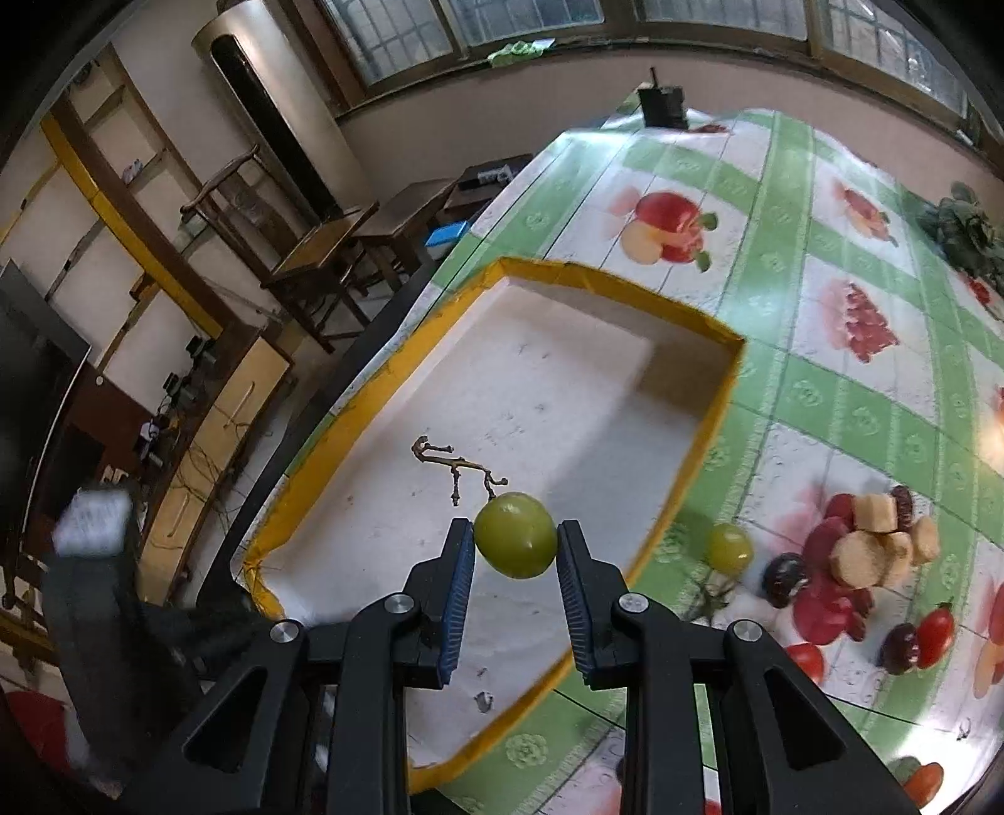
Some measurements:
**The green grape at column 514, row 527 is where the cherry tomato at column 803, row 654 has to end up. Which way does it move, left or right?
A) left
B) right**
A

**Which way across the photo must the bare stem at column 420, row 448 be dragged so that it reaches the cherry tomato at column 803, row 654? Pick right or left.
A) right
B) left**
A

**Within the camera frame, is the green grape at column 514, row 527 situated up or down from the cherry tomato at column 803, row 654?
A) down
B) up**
B

